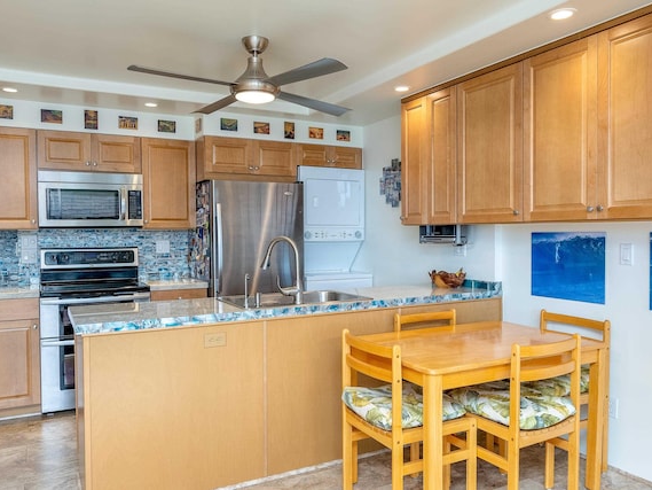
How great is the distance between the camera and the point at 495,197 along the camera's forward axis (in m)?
3.02

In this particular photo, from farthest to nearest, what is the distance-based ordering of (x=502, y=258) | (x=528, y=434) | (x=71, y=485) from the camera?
1. (x=502, y=258)
2. (x=71, y=485)
3. (x=528, y=434)

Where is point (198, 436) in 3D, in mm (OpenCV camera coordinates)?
(-613, 922, 2518)

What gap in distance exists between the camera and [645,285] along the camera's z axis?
2.63m

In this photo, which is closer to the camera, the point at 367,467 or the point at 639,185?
the point at 639,185

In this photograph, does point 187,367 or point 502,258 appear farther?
point 502,258

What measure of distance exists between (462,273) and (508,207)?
0.74 m

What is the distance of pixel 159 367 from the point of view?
2.41 meters

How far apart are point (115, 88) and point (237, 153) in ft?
3.46

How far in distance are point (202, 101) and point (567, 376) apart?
305 cm

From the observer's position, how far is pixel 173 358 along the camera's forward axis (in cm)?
244

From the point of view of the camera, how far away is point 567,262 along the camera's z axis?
301cm

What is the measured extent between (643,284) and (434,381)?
1.37 metres

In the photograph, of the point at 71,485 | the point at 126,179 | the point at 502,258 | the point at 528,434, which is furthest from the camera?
the point at 126,179

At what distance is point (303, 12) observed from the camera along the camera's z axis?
2.53m

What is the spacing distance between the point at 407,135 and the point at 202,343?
207cm

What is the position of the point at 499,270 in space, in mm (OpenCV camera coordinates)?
(1140, 166, 3438)

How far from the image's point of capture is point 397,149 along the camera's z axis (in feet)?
14.4

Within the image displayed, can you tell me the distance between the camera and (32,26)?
268cm

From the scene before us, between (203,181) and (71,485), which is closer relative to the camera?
(71,485)

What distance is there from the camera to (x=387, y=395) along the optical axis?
2415 millimetres

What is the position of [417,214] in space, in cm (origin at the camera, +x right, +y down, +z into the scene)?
(64, -21, 362)

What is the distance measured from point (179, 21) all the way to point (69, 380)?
8.62 feet
